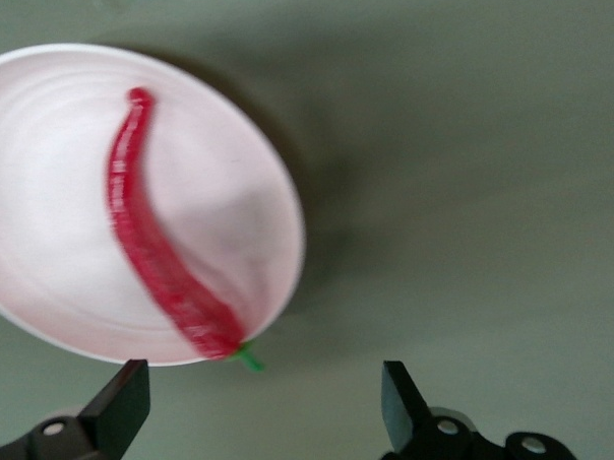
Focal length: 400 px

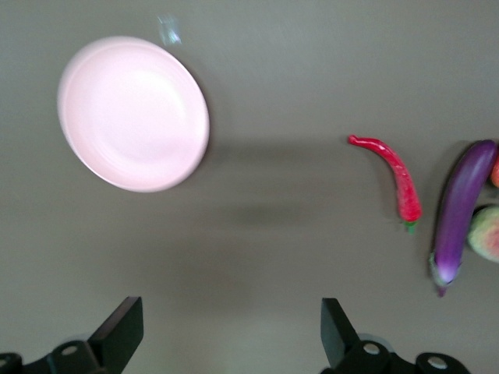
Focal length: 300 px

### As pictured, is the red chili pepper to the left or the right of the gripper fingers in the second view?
right

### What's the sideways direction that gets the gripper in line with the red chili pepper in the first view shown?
left

